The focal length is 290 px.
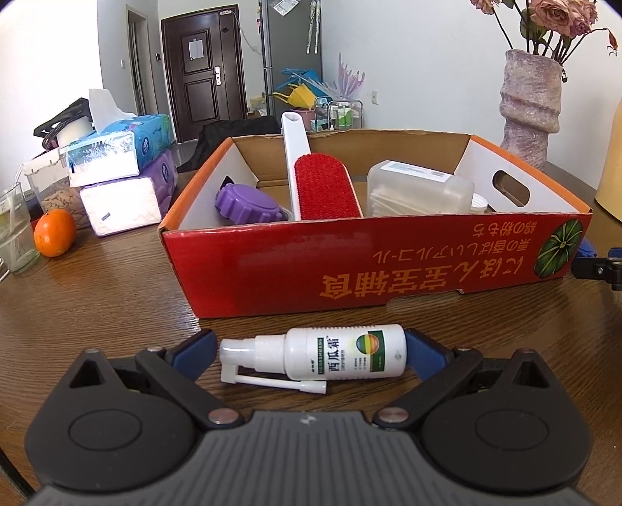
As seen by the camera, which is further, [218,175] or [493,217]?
[218,175]

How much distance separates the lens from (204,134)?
4.786 ft

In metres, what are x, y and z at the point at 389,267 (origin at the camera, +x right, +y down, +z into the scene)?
(0.046, 0.005, 0.166)

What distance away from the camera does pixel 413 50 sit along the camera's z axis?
1.068 meters

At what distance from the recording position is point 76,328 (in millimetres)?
175

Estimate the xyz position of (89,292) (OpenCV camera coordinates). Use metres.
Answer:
(-0.203, 0.030, 0.211)

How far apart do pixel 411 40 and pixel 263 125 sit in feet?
2.920

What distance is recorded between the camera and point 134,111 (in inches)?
94.73

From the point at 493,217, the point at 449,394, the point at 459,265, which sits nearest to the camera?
the point at 449,394

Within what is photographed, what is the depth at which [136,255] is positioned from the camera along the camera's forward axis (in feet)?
0.833

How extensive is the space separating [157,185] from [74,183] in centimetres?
11.1

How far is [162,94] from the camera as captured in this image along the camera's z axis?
3237 millimetres

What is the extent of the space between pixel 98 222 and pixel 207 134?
54.96 inches

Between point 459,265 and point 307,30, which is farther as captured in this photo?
point 307,30

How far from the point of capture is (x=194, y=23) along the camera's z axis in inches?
115.38

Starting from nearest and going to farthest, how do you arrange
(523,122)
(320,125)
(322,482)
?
(322,482) → (523,122) → (320,125)

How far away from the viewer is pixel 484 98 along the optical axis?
0.773 metres

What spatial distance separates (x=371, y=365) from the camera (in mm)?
127

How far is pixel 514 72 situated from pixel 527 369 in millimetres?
562

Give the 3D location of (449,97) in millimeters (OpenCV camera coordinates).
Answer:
(568, -661, 951)

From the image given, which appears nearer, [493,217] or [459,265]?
[493,217]

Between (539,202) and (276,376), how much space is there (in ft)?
0.922

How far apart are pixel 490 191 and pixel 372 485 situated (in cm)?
34.9
